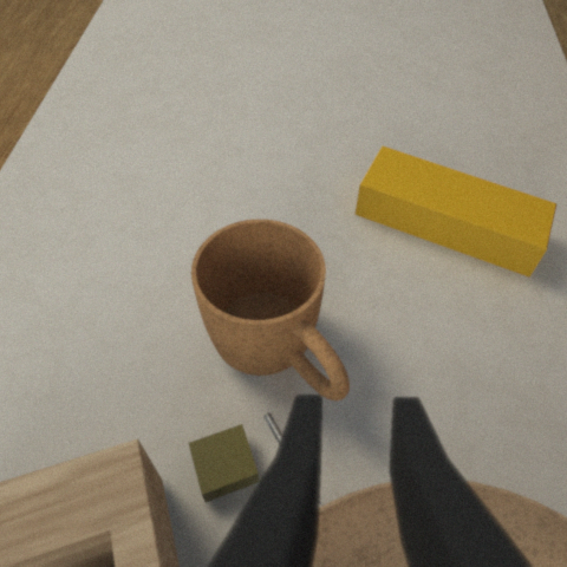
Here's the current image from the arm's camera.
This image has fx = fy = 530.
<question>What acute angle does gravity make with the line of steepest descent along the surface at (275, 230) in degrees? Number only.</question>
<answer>1</answer>
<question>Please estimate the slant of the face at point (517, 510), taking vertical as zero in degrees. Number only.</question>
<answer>14</answer>
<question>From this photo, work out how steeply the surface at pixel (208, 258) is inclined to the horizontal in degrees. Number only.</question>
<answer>89</answer>
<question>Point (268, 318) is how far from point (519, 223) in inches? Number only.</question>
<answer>7.5</answer>
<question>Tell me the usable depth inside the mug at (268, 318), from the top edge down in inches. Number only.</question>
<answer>2.6</answer>
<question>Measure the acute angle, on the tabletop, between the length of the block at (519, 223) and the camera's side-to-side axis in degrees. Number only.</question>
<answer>26</answer>
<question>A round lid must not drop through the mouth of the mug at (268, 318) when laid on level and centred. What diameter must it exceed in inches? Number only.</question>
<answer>2.7</answer>
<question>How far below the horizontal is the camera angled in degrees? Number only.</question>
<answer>54</answer>
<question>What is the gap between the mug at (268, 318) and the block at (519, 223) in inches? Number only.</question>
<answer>3.6</answer>
